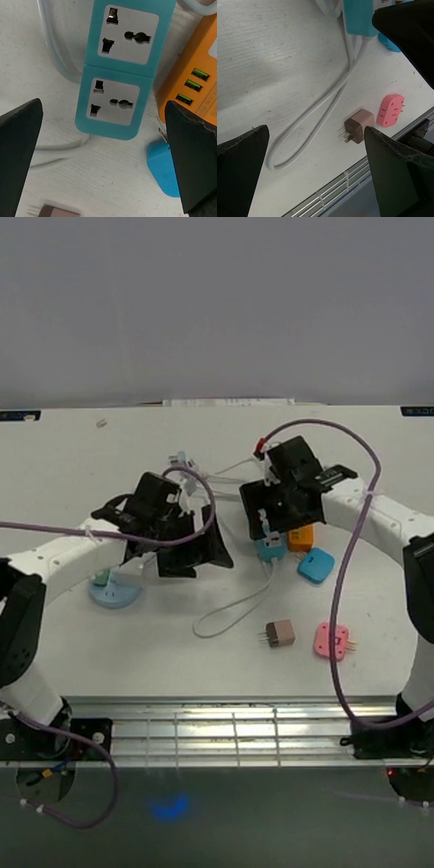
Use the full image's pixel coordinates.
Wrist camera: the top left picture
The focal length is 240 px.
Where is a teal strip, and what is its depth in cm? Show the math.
Position in the image: (124, 52)
Edges: (90, 23), (166, 36)
Apparent span = √((166 − 90)² + (36 − 23)²) = 77 px
Real span ≈ 4.9 cm
Distance from the camera = focal length × real span / apparent span = 240 × 4.9 / 77 = 15.3 cm
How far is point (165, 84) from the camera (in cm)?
19.7
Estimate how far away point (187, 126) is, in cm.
10.7
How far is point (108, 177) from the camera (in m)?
0.246
